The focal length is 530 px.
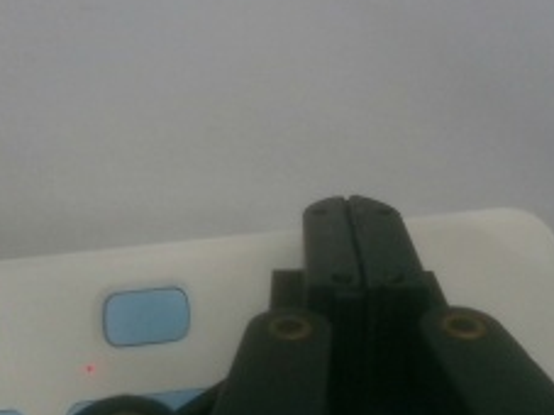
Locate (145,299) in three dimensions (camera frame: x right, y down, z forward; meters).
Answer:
(-0.028, 0.020, 0.115)

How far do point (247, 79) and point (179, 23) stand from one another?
2.8 centimetres

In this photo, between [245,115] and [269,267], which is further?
[245,115]

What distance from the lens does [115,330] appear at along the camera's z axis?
0.372 feet

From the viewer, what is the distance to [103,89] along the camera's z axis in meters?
0.16

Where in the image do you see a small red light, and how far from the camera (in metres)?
(89, 369), 0.112 metres

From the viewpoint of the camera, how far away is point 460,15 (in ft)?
0.53

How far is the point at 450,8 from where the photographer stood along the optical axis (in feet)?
0.53

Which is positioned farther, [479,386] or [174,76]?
[174,76]

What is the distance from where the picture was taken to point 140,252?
0.385ft

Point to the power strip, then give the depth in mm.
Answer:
[174,279], 116 mm

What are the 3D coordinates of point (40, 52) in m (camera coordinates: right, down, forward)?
(-0.070, -0.046, 0.160)

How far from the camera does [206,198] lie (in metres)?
0.15

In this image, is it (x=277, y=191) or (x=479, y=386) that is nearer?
(x=479, y=386)

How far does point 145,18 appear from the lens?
162 mm

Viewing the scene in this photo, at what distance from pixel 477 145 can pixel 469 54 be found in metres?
0.03

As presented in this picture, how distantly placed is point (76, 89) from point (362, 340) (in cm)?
11.9

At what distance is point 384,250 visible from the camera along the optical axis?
0.287 ft

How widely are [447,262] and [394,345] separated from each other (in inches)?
1.62
